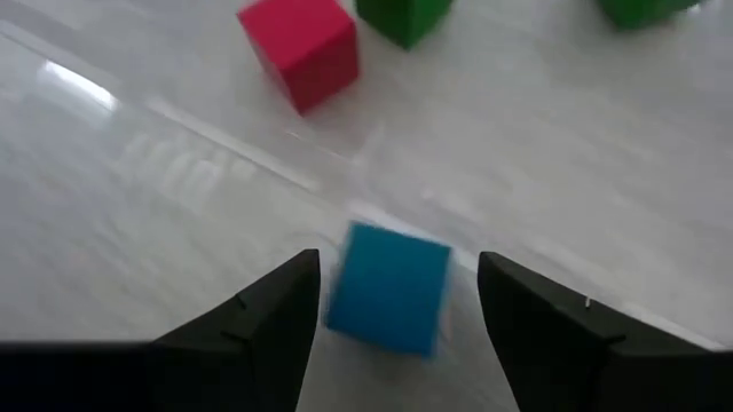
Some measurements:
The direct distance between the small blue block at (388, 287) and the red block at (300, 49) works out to 8.5 cm.
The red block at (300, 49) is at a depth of 12.7 cm.
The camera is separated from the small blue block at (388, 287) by 10.3 cm.
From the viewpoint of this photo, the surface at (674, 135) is 14.1 cm away.
